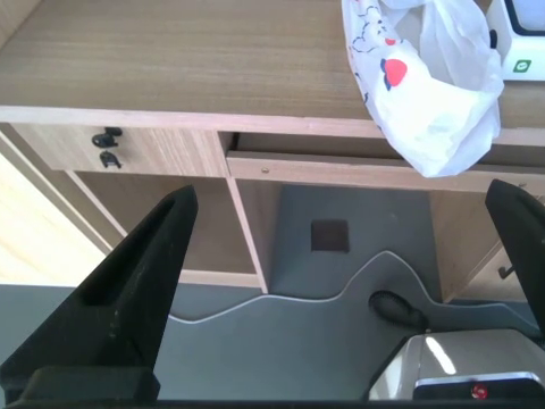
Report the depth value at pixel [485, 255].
~73.7 centimeters.
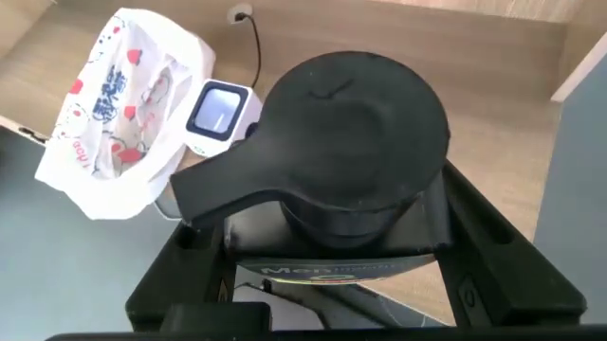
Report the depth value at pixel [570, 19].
~45.3 centimeters.
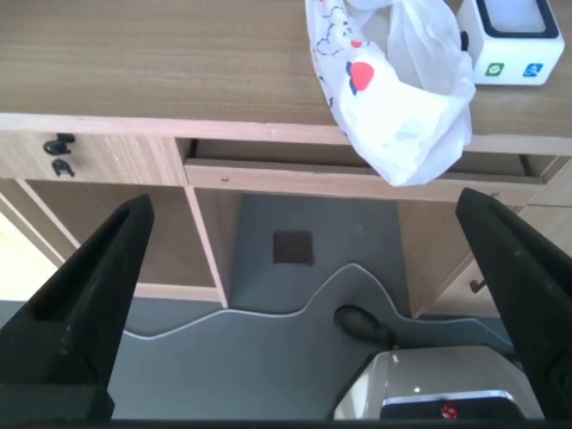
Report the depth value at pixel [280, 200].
~124.8 centimeters.
